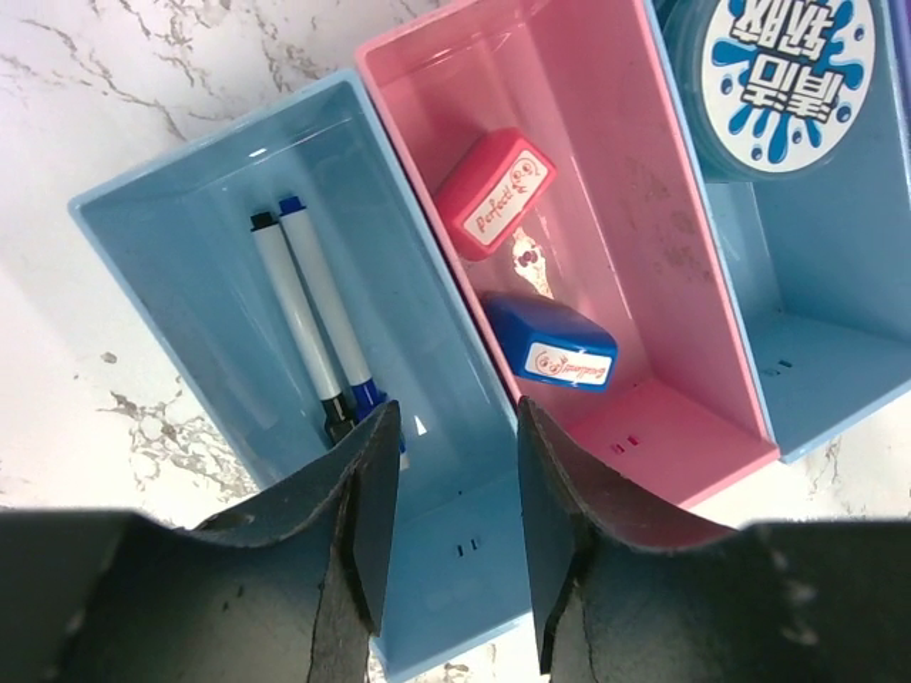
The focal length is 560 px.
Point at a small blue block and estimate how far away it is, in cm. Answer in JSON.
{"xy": [551, 345], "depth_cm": 18.3}
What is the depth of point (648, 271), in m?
0.209
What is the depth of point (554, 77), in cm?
20.3
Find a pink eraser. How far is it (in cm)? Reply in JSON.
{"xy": [494, 185], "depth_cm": 16.3}
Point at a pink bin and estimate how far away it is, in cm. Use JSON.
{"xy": [612, 242], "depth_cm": 22.6}
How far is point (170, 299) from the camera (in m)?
0.152
